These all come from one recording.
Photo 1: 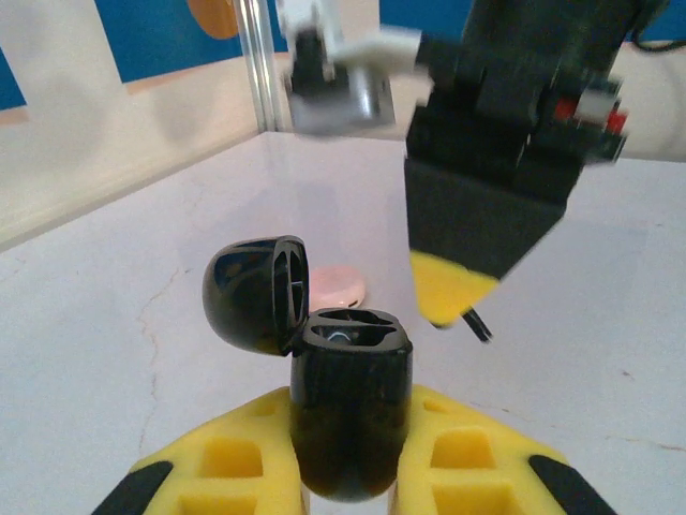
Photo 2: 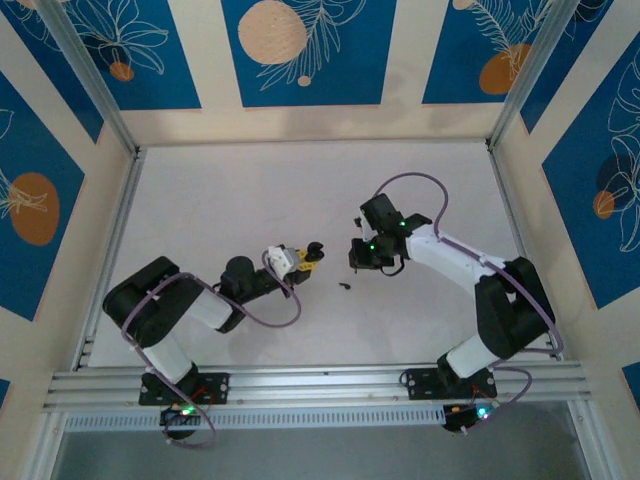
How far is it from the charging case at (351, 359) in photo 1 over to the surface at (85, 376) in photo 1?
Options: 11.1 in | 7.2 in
11.1 in
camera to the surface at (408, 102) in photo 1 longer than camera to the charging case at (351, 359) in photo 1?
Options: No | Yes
Yes
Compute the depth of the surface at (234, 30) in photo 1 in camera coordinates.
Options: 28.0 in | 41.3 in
28.0 in
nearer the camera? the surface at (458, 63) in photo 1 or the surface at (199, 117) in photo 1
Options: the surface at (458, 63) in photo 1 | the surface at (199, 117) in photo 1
the surface at (458, 63) in photo 1
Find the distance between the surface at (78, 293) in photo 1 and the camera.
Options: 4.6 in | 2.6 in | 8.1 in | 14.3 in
14.3 in
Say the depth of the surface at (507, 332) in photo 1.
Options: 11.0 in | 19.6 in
11.0 in
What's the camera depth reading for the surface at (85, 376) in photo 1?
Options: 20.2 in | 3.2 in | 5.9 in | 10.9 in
10.9 in
